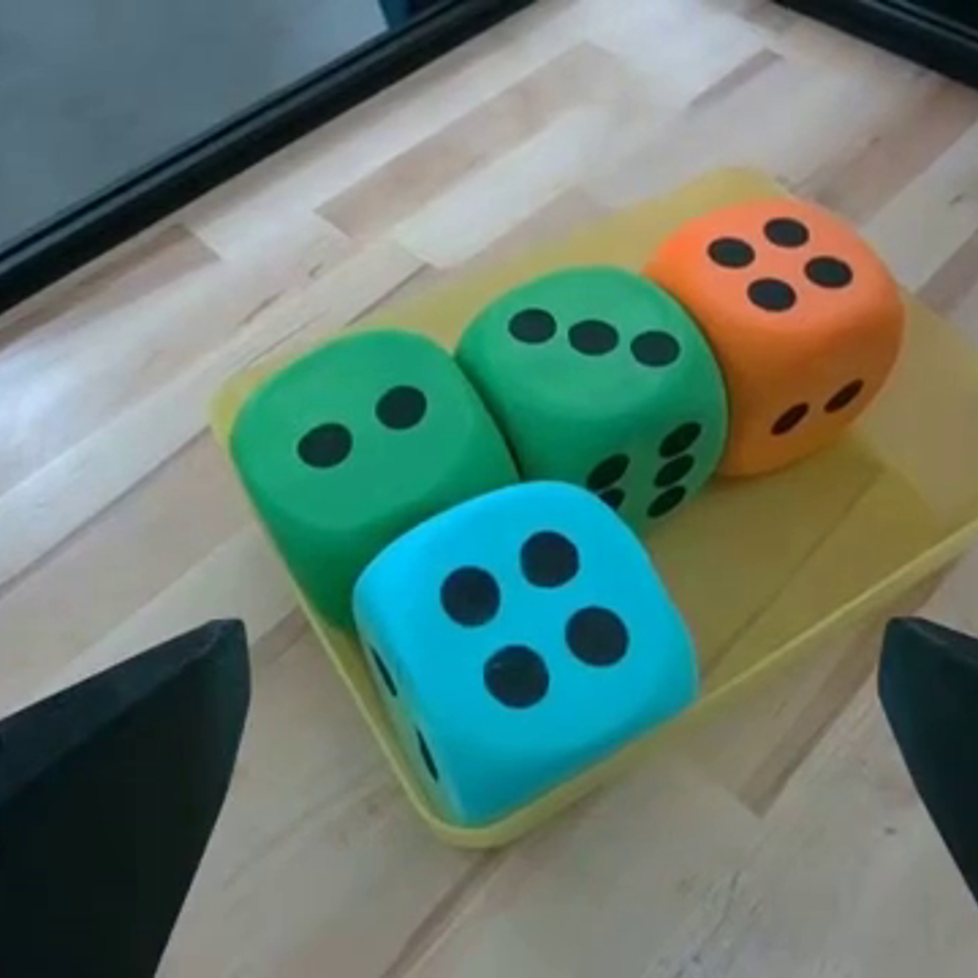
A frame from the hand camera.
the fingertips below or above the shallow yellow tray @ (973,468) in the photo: Below
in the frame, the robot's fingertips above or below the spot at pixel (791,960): Above
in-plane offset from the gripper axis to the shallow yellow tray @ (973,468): Right 7.6 inches / down 2.3 inches
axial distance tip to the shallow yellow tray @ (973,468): 10.0 inches
